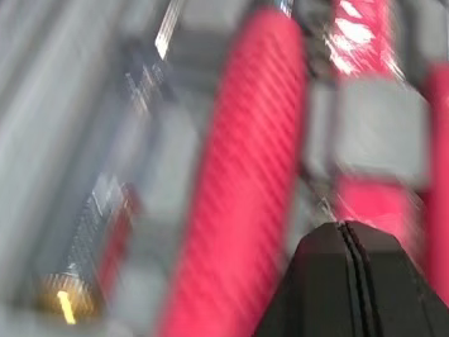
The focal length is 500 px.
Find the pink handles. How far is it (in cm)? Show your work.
Location: (246, 179)
Endpoints: (206, 140), (298, 164)
Size in pixels = sqrt((298 - 206)^2 + (164 - 140)^2) = 95 px
Physical size ≈ 2.2 cm
Depth = focal length * physical size / size in pixels = 500 * 2.2 / 95 = 11.6 cm
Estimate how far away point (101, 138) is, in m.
0.118
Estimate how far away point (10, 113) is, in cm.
11.3
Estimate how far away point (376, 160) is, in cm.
12.1
